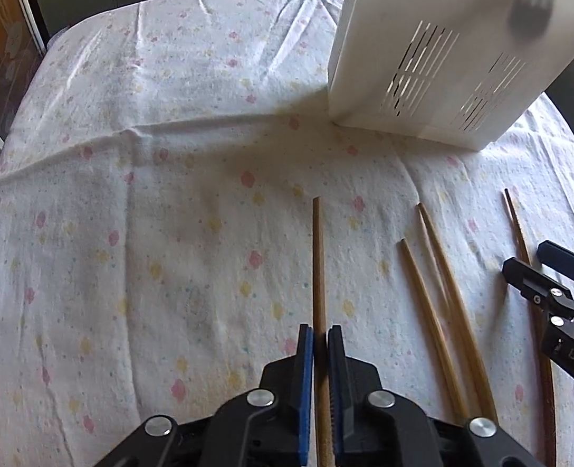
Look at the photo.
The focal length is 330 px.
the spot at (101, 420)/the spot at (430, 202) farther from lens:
the spot at (430, 202)
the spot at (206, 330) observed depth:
154 millimetres
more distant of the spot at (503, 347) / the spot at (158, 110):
the spot at (158, 110)
